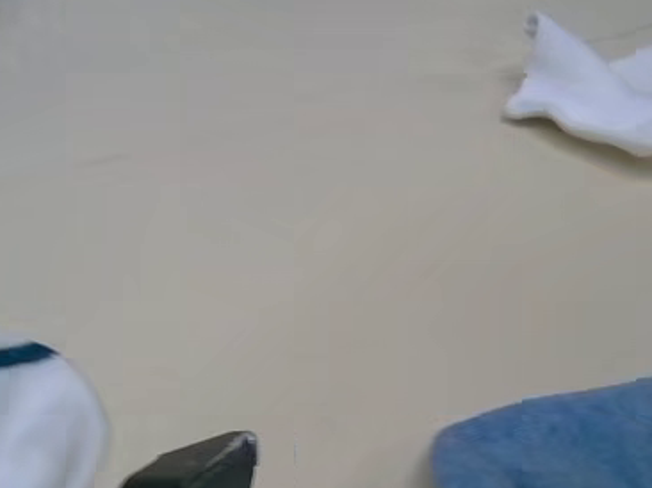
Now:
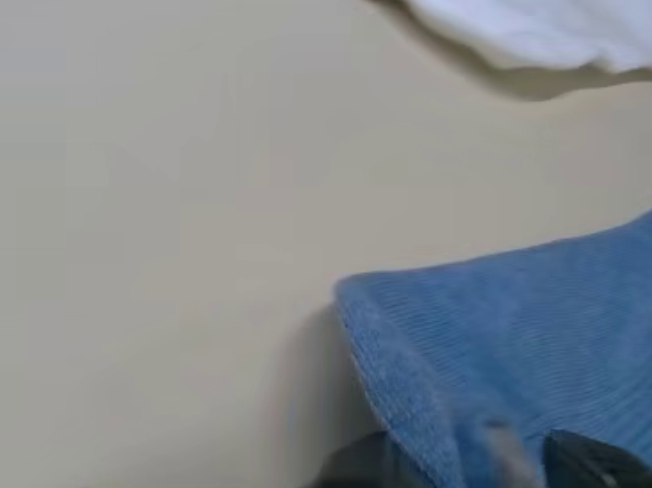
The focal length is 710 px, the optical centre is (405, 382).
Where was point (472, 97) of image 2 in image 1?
[621, 188]
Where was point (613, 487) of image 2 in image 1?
on the gripper
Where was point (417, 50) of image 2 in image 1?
[568, 158]
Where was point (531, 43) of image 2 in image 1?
out of view
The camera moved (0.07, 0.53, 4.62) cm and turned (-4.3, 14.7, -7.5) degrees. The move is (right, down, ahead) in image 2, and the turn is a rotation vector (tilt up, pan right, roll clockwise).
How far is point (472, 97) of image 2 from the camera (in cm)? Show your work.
In image 1: (621, 188)
Lens distortion: small
Corrected for the turn = (621, 188) rotated by (4.3, -14.7, 7.5) degrees = (461, 158)
Parallax in y = 158 − 97 = 61 px
Pixels from centre = 158 − 382 = -224 px
Depth = (focal length × move down − pixels from centre × move ahead) ÷ parallax = (710 × 0.53 − (-224) × 4.62) ÷ 61 = (376.3 − (-1034.88)) ÷ 61 = 1411.18 ÷ 61 = 23.1 cm
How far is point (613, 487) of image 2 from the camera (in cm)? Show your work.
In image 1: it moves with the camera, so can't triangulate
Estimated depth ≈ 7.7 cm
